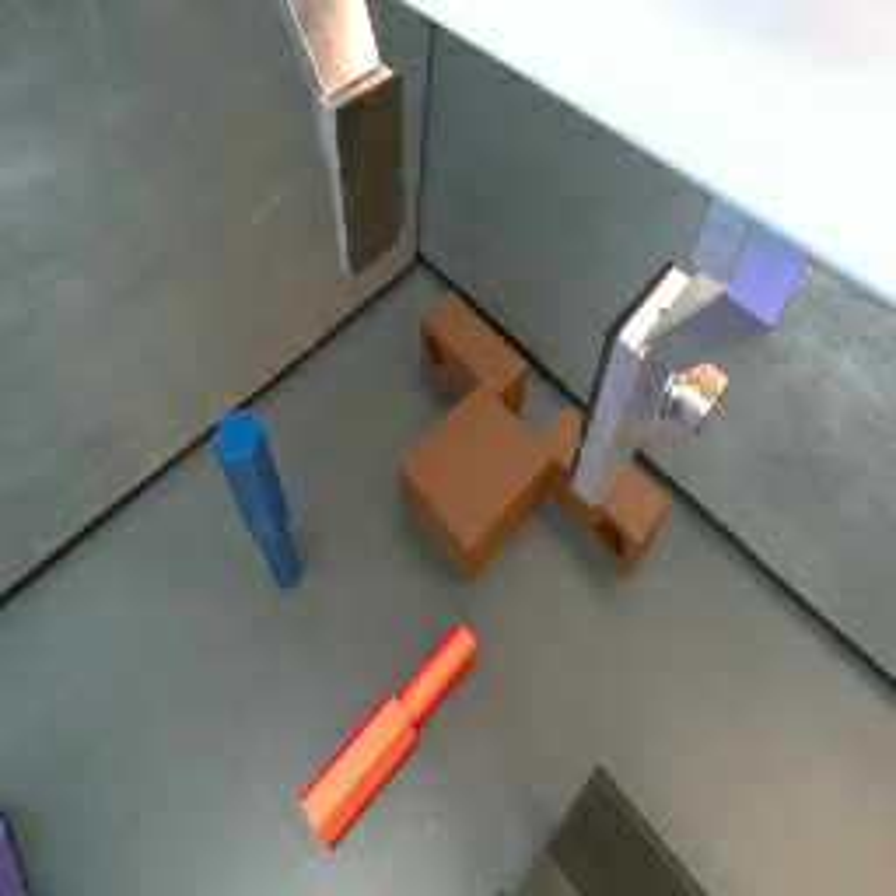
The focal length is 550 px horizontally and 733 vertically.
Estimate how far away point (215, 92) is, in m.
0.349
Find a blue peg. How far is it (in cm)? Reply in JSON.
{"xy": [260, 495], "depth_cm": 25.0}
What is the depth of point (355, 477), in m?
0.350
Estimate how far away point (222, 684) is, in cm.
28.9
